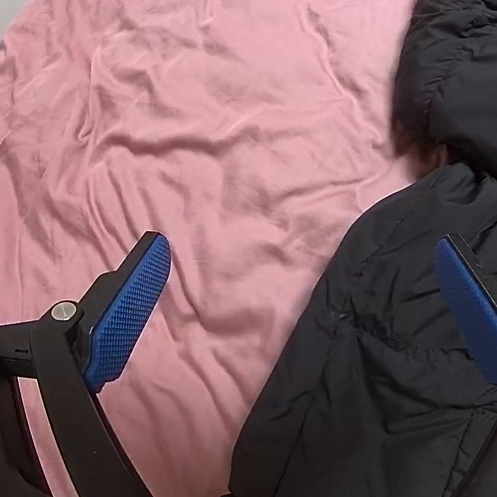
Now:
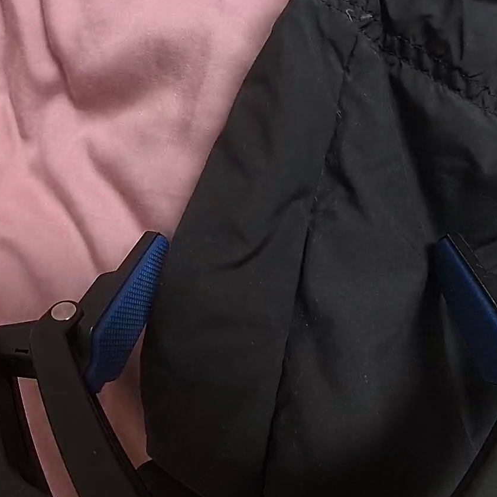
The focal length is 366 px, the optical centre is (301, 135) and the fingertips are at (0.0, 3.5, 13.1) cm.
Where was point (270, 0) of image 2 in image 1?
[307, 282]
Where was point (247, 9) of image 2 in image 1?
[293, 291]
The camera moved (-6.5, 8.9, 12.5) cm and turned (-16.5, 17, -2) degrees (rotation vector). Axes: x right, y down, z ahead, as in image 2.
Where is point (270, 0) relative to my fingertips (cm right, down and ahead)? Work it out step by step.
Same point in image 1: (307, 282)
Lens distortion: too large to triangulate
Depth ~ 14.0 cm
Right of the camera ~ -1.3 cm
Down from the camera ~ -5.5 cm
Offset = (right, down, depth) - fingertips = (-1.3, -5.5, 14.0) - (0.0, 3.5, 13.1) = (-1.3, -9.0, 0.9) cm
Would the fingertips close on that exact spot? no
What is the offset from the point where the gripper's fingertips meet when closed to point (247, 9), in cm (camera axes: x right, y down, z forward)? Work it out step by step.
Same point in image 1: (293, 291)
Lens distortion: too large to triangulate
Depth ~ 13.7 cm
Right of the camera ~ -2.2 cm
Down from the camera ~ -5.0 cm
Offset = (right, down, depth) - fingertips = (-2.2, -5.0, 13.7) - (0.0, 3.5, 13.1) = (-2.2, -8.5, 0.6) cm
Would the fingertips close on that exact spot? no
